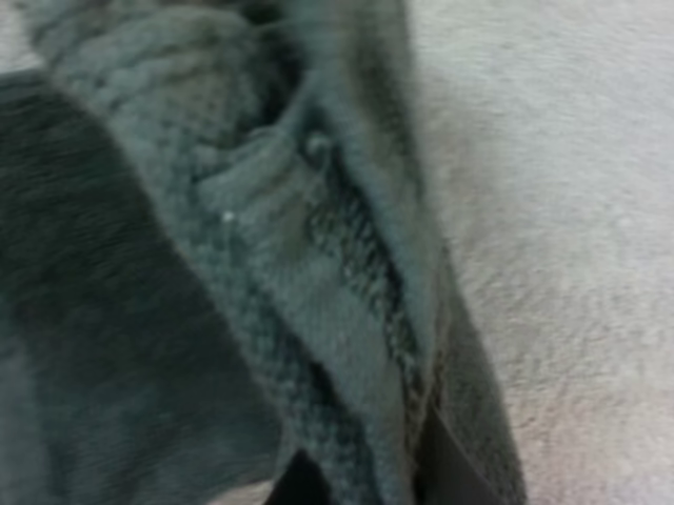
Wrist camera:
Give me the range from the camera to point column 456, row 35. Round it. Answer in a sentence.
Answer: Along the camera's viewing axis, point column 456, row 35 is 21 cm out.
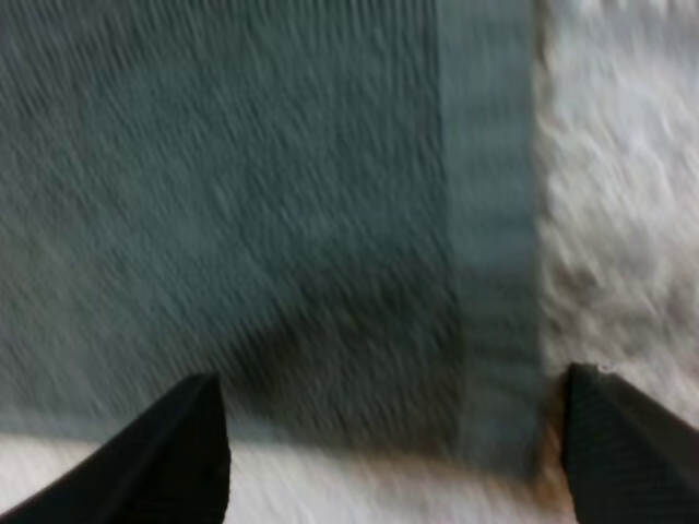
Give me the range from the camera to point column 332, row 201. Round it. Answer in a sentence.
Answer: Along the camera's viewing axis, point column 332, row 201 is 12 cm out.
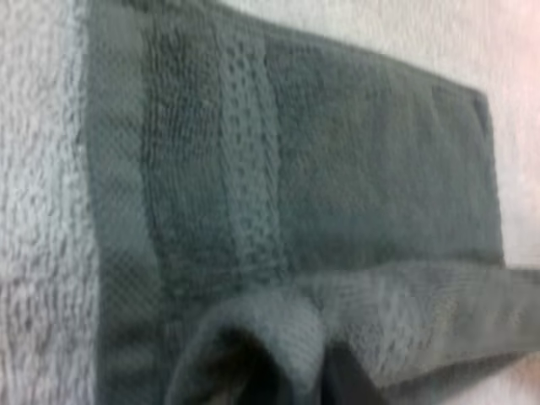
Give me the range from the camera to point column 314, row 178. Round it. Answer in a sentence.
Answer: Along the camera's viewing axis, point column 314, row 178 is 13 cm out.
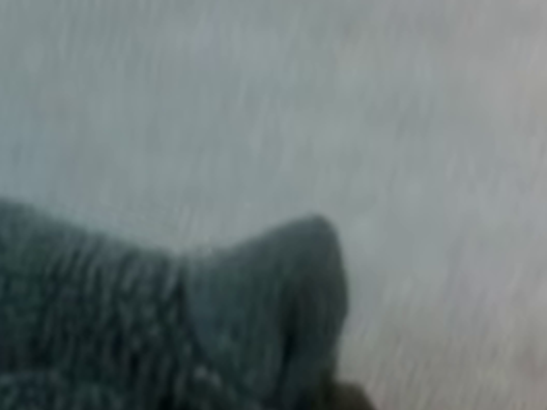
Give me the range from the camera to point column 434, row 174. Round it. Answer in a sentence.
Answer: Along the camera's viewing axis, point column 434, row 174 is 46 cm out.
